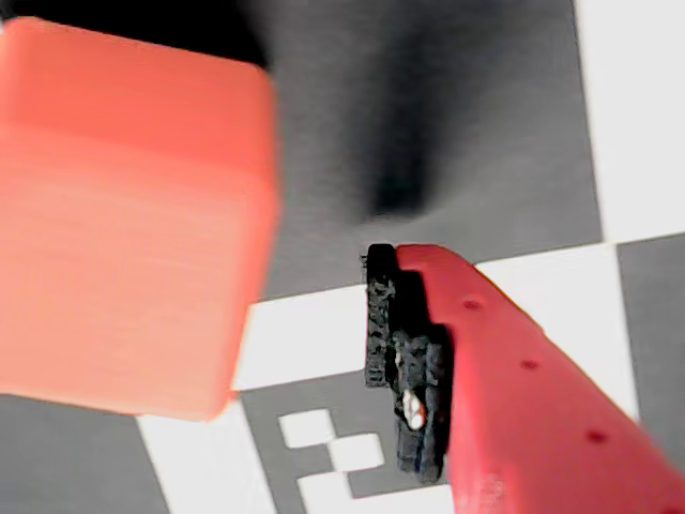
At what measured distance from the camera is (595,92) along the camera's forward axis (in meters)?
0.056

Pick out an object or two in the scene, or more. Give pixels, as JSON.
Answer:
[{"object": "orange cube", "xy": [128, 213]}]

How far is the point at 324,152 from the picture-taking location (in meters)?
0.057

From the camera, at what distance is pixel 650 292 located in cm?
6.3

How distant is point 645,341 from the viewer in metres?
0.065

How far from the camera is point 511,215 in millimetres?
60

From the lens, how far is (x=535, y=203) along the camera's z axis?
0.059 m

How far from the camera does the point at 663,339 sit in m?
0.065

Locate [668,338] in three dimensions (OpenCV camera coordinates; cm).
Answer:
(2.9, 0.8, 6.5)

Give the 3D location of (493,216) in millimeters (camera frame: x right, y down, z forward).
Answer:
(11, -3, 60)

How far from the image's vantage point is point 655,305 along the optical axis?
0.209ft

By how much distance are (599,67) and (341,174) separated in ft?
0.074
